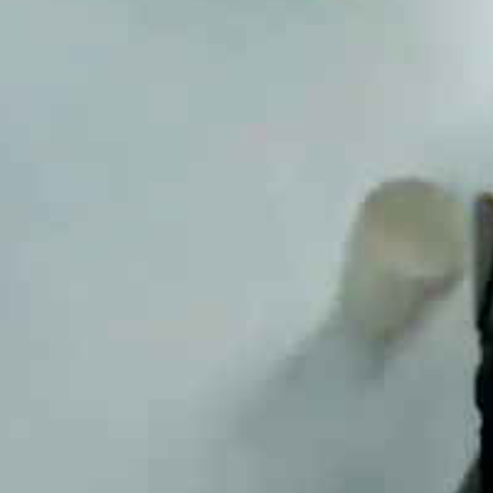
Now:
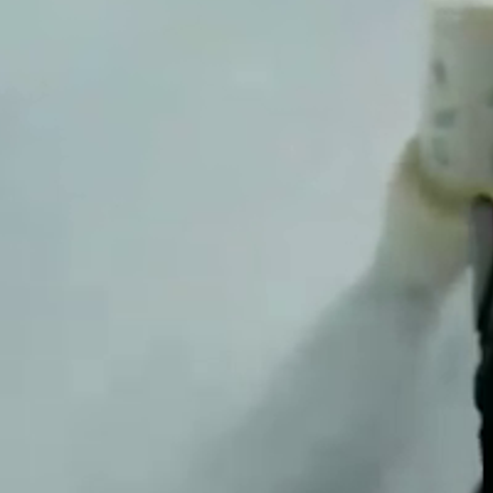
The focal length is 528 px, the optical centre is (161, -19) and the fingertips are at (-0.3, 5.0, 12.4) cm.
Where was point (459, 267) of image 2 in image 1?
[448, 280]
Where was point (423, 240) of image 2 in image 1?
[391, 275]
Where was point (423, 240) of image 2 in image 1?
[391, 275]
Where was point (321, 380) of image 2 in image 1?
[301, 400]
